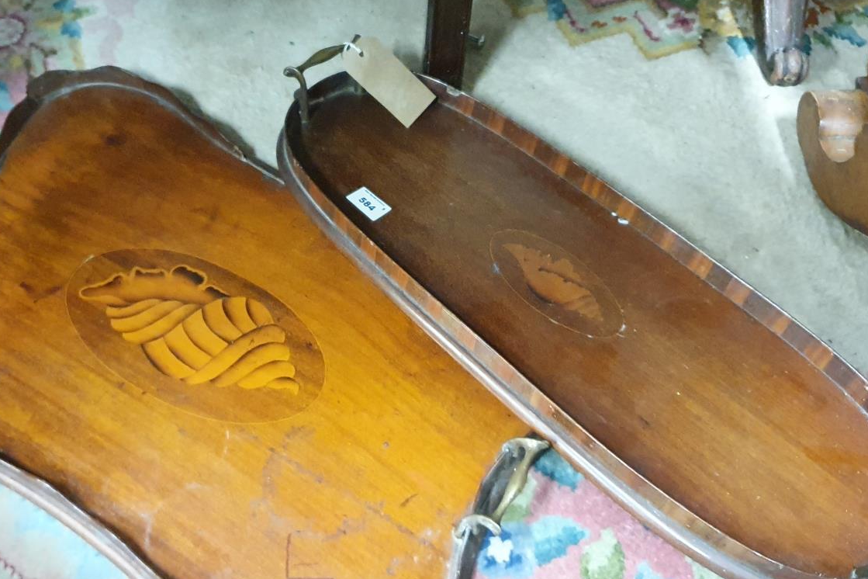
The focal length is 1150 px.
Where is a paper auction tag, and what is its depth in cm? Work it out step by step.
Position in the image: (387, 79)
Edges: (348, 43), (422, 112)
Apparent size = sqrt((422 - 348)^2 + (112 - 43)^2) = 101 px
Physical size ≈ 7.2 cm
Distance from the camera = focal length * physical size / apparent size = 1150 * 7.2 / 101 = 82.0 cm
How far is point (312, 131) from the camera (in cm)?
81.1
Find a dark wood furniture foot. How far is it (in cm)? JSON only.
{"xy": [781, 21], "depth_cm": 92.6}
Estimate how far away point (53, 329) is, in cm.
73.8
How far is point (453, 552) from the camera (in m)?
0.680
